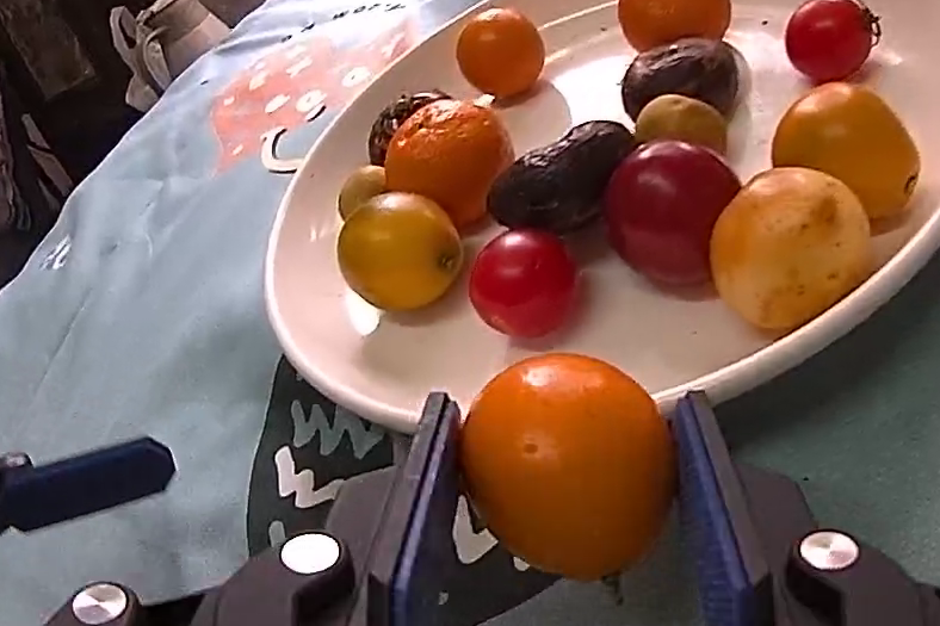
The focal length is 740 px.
What distance is the orange fruit from the camera at?
10.5 cm.

Am I right that the orange fruit is wider than 7.9 cm? Answer yes or no.
No.

